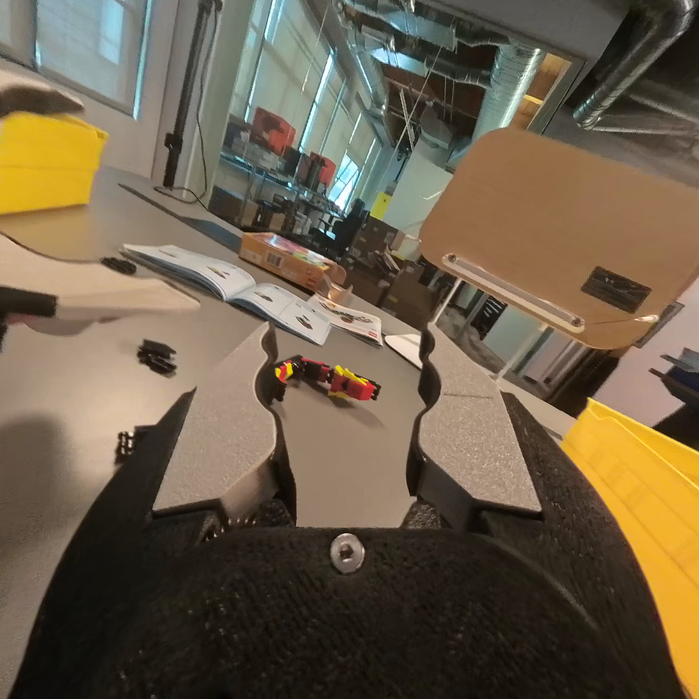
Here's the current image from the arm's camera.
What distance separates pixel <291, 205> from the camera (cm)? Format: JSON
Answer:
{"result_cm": 448.8}
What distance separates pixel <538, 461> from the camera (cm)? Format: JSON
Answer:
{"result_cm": 7.0}
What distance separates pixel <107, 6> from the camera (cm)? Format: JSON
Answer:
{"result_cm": 219.8}
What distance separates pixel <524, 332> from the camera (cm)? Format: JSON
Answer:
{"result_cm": 409.0}
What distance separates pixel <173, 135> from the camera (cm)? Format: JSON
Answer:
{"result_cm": 74.3}
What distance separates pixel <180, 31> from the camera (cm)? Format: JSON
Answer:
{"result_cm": 255.5}
